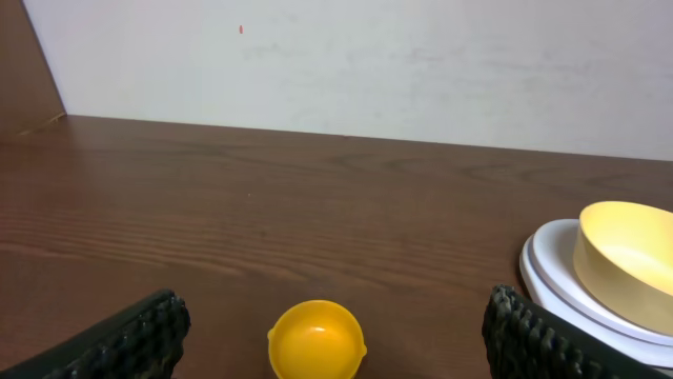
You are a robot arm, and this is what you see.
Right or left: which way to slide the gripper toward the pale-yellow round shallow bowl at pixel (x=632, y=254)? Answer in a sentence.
That's right.
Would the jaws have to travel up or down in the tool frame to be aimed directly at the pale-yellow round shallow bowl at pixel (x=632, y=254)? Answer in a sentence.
Shift down.
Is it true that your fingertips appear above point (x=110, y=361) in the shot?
Yes.
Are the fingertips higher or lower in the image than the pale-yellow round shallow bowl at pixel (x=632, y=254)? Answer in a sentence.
The fingertips are lower in the image.
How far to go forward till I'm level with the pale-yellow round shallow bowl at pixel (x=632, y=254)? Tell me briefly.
About 17.3 cm, forward only.
